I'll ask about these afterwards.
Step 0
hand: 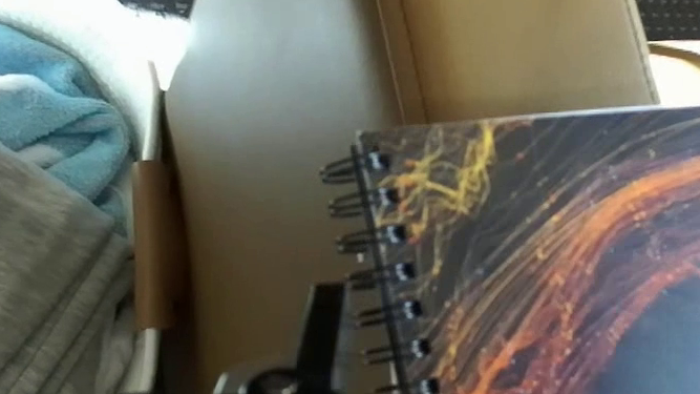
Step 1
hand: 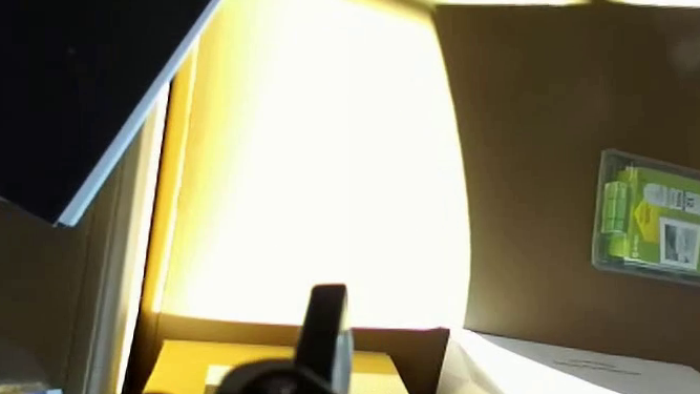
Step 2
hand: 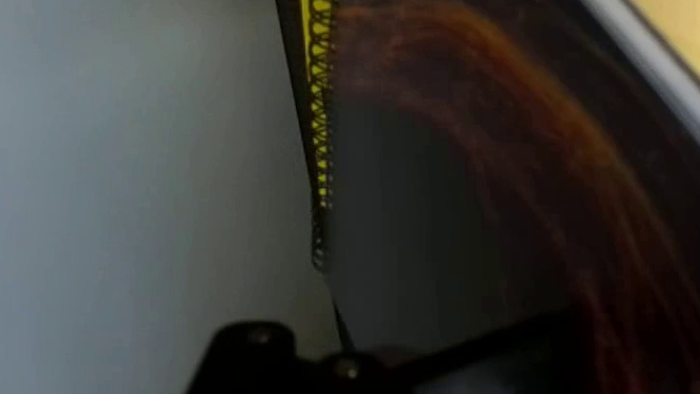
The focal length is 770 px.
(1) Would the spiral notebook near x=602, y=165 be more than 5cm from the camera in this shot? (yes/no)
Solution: yes
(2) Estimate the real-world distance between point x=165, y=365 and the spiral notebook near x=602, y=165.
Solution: about 173.0cm
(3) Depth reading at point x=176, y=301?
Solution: about 172.0cm
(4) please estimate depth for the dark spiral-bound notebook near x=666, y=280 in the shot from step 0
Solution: about 18.3cm
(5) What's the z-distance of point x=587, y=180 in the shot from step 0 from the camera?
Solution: about 18.3cm
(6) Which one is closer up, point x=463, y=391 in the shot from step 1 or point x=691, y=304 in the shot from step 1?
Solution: point x=463, y=391 in the shot from step 1
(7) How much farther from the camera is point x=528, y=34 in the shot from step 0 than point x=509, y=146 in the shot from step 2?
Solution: 11.6cm
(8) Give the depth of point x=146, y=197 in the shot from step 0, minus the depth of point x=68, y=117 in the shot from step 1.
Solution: 26.3cm
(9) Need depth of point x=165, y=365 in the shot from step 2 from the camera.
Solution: about 174.0cm
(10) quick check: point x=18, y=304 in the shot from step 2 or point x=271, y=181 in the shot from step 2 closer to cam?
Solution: point x=18, y=304 in the shot from step 2
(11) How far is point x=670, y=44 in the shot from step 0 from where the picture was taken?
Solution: about 63.3cm
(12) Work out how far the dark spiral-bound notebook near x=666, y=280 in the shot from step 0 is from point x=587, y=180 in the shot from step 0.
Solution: about 3.2cm
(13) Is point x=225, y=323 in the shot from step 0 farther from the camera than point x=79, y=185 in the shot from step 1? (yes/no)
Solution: yes
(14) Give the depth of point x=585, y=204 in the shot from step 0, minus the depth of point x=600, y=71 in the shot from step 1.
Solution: -45.2cm
